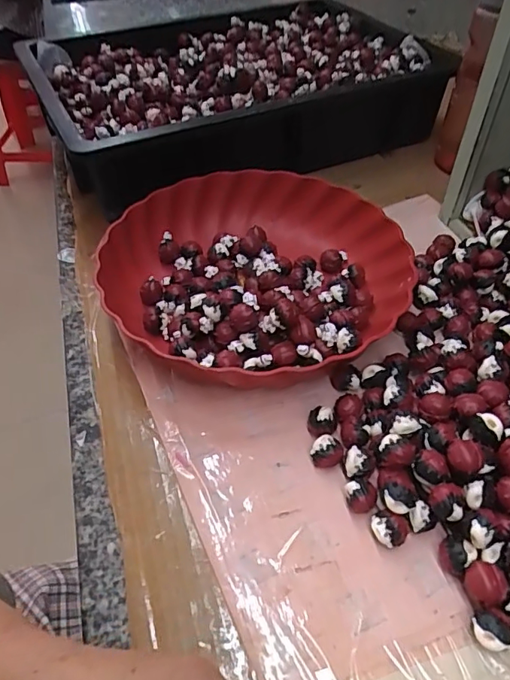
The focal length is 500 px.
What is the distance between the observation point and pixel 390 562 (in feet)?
0.93

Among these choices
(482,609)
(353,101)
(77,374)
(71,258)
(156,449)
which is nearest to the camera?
(482,609)

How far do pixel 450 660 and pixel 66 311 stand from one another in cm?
37.3

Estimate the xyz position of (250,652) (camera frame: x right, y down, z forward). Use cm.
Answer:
(-0.2, 15.8, 25.3)

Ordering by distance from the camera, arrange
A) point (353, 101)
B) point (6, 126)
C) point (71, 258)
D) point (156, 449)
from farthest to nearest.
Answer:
point (6, 126) → point (353, 101) → point (71, 258) → point (156, 449)

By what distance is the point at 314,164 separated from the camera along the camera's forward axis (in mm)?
597

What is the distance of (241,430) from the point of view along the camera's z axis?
1.127ft

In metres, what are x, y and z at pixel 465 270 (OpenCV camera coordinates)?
(0.174, -0.057, 0.414)

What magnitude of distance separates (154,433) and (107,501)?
0.05 meters

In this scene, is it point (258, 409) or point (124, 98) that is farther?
point (124, 98)

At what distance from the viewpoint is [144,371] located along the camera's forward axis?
0.38 m

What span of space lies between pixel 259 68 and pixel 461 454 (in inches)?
22.14

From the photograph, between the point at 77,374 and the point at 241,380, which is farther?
the point at 77,374

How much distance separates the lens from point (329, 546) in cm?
28.9

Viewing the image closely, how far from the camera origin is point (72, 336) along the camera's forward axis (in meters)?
0.42

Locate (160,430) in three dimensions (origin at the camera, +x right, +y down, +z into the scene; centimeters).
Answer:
(-6.5, 6.2, 34.3)

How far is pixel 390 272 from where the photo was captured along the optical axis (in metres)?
0.42

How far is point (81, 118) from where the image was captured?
1.859 ft

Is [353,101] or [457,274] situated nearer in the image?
[457,274]

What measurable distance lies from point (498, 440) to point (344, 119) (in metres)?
0.41

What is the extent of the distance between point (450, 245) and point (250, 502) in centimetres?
31.2

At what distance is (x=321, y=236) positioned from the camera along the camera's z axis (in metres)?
0.49
